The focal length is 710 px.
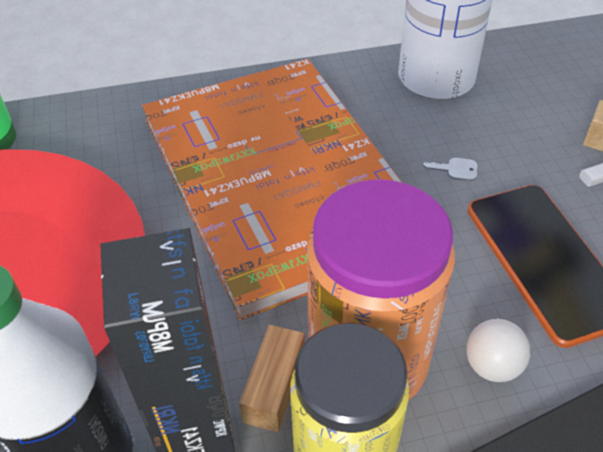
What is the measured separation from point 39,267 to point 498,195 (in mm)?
378

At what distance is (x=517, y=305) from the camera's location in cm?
53.2

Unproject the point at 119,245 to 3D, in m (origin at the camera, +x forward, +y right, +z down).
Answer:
(0.329, -0.084, 0.009)

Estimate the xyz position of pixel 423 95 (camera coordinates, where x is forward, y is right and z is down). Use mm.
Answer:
(686, 120, -127)

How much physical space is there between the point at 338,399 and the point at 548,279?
0.261m

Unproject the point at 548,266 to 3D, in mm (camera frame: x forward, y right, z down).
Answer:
(545, 193, 32)

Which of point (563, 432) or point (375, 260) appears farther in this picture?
point (563, 432)

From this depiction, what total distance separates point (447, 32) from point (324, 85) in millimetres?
126

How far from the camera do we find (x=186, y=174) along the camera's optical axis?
0.603 meters

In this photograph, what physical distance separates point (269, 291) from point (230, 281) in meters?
0.031

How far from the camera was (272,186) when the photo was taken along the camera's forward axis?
0.592 m

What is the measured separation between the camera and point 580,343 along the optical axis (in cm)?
50.6

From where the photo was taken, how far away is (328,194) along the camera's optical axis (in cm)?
58.6

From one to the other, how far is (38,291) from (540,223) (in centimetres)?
40.1

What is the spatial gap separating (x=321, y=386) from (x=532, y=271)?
260 millimetres

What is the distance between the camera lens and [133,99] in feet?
2.287

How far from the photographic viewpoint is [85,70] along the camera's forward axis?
2.175 metres

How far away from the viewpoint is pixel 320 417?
345 millimetres

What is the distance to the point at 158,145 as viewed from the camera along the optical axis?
0.652m
